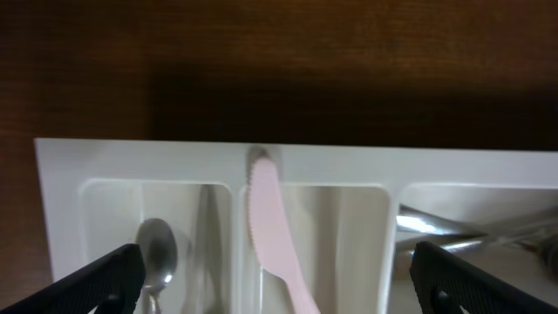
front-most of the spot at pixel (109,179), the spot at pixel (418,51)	the spot at pixel (109,179)
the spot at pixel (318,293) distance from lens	8.2 inches
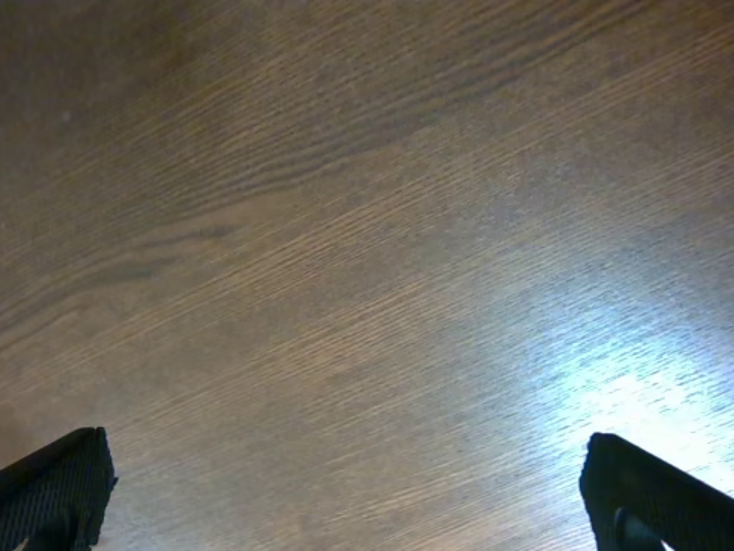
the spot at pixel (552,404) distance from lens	11.3 inches
